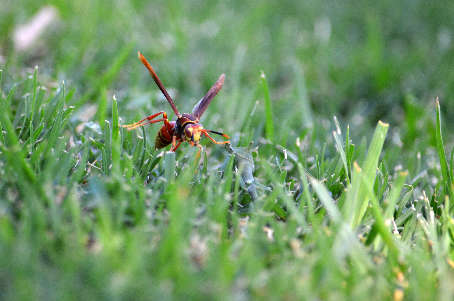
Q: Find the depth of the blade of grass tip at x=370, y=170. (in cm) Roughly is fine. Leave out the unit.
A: 10
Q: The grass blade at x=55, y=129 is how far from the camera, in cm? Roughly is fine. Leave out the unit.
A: 10
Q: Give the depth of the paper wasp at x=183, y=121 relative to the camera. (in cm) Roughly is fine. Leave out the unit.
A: 11
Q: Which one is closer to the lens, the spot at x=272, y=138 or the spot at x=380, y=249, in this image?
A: spot at x=380, y=249
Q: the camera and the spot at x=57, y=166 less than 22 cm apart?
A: Yes
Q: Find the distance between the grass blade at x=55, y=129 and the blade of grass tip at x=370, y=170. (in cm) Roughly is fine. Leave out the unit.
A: 6
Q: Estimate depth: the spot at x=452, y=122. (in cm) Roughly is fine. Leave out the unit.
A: 16
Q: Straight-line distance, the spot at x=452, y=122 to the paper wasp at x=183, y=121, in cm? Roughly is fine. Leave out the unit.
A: 10
